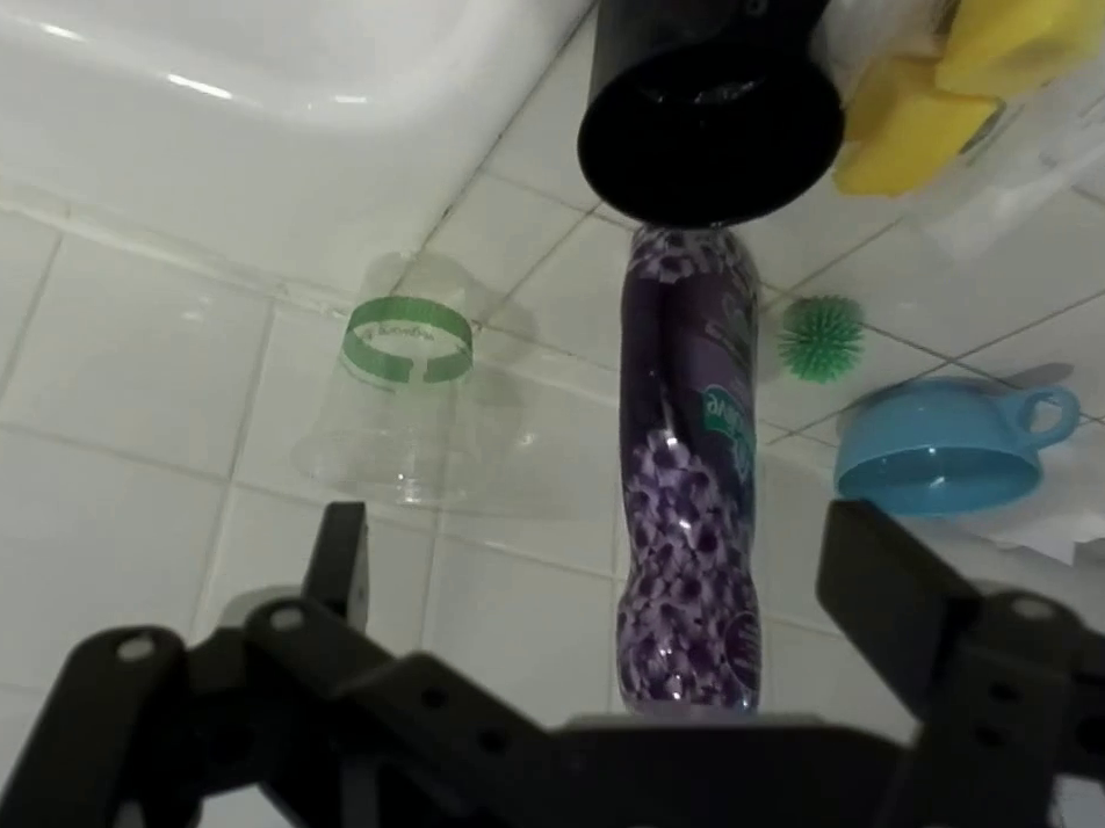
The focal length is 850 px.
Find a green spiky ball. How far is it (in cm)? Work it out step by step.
Location: (822, 340)
Endpoints: (821, 295), (821, 383)
Size in pixels = 383 − 295 = 88 px
Physical size ≈ 4.2 cm
Depth = focal length × physical size / size in pixels = 850 × 4.2 / 88 = 40.6 cm
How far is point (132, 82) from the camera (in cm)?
33.5
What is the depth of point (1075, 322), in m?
0.397
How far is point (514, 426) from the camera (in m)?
0.488
